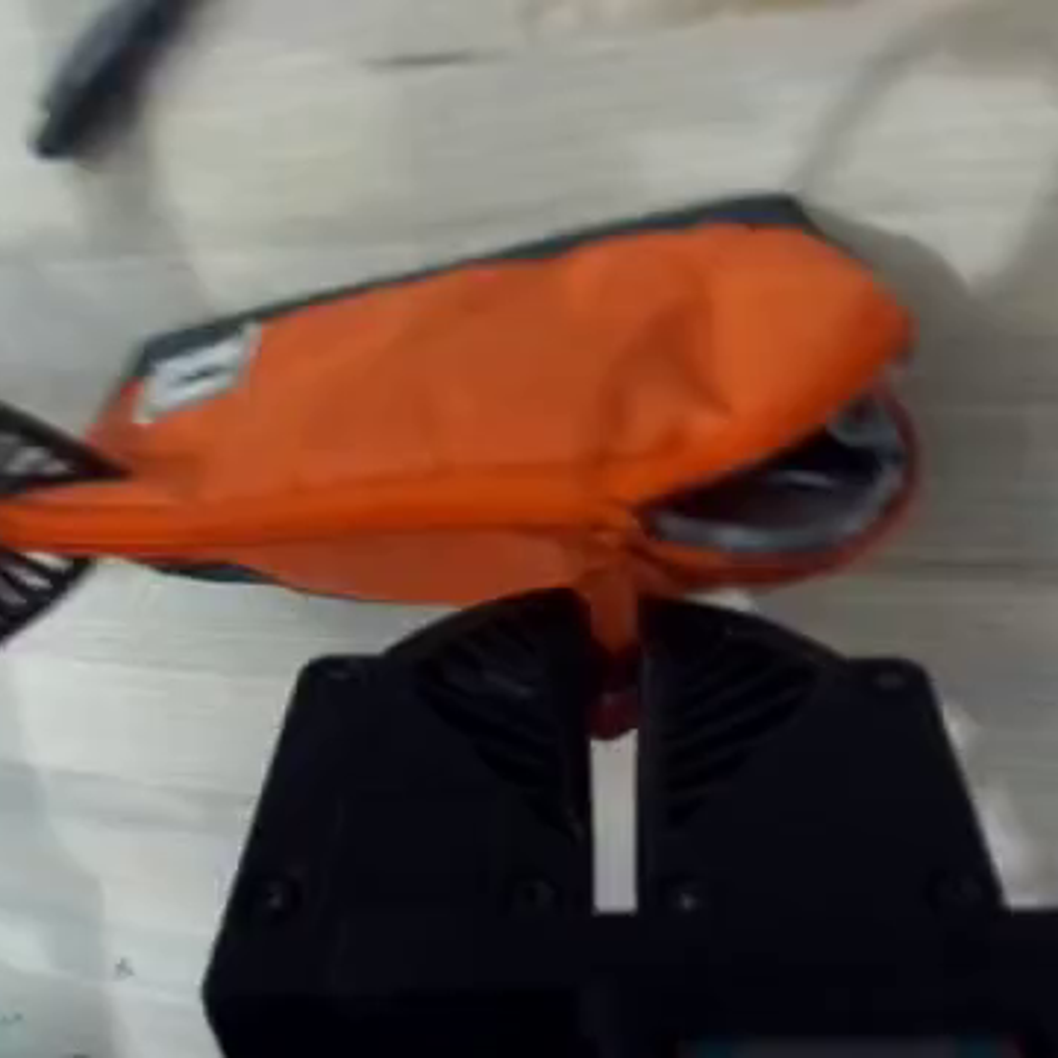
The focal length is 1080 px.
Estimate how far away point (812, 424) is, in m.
0.20
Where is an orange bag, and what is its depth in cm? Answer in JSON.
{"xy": [586, 409], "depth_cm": 21.0}
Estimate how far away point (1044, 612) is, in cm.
26.8
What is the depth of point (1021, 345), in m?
0.25
